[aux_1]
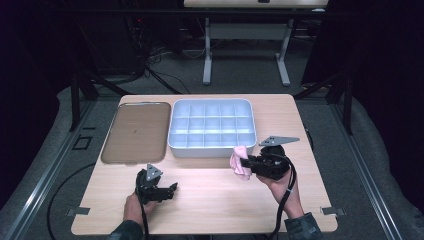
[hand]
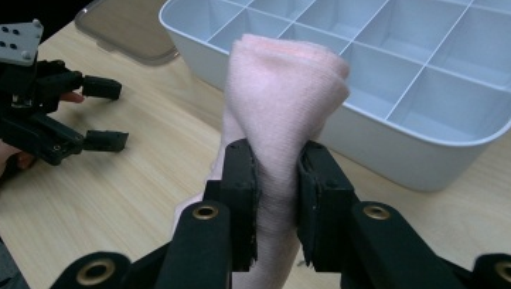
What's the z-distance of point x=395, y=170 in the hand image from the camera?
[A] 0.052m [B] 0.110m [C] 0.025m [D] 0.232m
D
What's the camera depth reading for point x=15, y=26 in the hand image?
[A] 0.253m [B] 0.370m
A
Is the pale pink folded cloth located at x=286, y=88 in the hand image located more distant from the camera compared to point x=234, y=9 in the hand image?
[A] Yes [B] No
B
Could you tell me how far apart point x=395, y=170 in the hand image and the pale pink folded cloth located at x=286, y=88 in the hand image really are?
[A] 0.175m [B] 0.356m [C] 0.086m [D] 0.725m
A
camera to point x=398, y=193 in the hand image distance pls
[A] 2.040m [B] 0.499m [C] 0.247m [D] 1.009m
C
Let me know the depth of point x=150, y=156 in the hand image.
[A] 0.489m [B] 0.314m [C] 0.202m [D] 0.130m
B
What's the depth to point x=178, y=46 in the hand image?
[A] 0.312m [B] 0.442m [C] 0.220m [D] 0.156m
A
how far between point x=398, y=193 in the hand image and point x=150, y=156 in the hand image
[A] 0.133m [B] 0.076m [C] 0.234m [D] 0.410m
C
